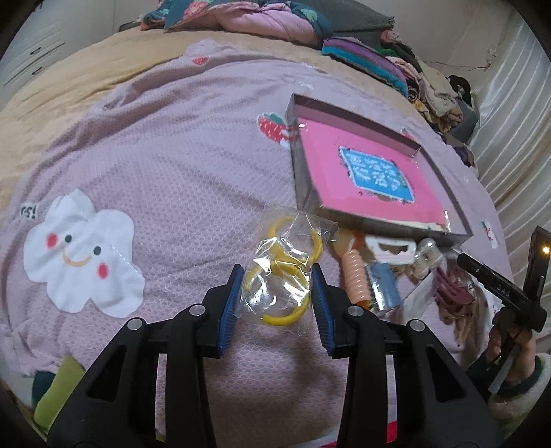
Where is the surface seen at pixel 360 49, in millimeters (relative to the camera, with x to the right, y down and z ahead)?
(490, -977, 847)

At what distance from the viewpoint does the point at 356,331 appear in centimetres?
6.6

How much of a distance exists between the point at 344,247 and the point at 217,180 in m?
0.130

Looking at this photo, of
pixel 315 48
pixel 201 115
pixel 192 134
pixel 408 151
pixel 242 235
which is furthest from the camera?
pixel 315 48

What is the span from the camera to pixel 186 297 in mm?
135

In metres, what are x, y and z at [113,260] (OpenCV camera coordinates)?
(-0.128, 0.032, 0.130)

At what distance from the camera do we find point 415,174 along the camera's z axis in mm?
337

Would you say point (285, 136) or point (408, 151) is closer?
point (285, 136)

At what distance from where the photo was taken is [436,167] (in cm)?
32.2

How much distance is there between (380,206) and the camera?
0.243 metres

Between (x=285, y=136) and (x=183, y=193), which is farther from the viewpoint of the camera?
(x=285, y=136)

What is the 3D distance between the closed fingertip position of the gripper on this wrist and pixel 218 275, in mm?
45

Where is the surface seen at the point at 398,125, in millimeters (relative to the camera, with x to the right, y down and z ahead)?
(344, -263, 478)

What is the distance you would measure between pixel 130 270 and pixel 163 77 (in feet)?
1.014

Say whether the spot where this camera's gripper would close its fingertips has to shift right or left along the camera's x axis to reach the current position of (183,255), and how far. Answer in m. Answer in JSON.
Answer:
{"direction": "left", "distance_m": 0.069}

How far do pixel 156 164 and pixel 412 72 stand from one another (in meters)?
1.906

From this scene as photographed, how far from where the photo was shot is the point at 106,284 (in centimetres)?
11.9

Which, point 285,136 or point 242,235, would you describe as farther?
point 285,136

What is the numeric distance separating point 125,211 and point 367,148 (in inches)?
14.09

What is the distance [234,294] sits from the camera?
92 millimetres

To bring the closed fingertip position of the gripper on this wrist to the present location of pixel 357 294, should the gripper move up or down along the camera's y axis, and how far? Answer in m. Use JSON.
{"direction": "down", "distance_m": 0.020}

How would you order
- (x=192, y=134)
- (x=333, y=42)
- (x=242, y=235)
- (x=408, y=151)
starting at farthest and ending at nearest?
(x=333, y=42) → (x=408, y=151) → (x=192, y=134) → (x=242, y=235)

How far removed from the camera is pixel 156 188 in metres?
0.167

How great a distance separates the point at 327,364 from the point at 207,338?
4.44 inches

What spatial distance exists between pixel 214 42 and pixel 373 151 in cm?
55.1

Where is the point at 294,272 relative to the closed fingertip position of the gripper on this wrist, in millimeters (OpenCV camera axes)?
(11, -6, -17)

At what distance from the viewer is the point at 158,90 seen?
237mm
